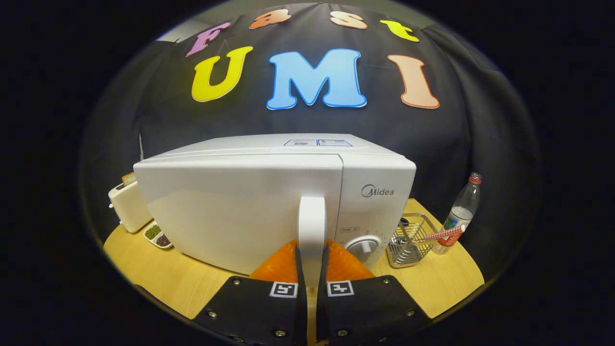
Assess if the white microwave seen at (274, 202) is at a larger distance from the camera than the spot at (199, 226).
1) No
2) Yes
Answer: 1) No
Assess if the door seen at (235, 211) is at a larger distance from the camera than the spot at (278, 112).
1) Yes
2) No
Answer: 2) No
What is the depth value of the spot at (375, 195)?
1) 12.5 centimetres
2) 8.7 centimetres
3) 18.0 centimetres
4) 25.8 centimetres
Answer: 1) 12.5 centimetres
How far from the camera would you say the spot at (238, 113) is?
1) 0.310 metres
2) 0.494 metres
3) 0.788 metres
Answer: 2) 0.494 metres
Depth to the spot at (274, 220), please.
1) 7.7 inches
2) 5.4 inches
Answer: 2) 5.4 inches
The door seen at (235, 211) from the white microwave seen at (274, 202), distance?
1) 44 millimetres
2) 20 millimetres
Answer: 1) 44 millimetres
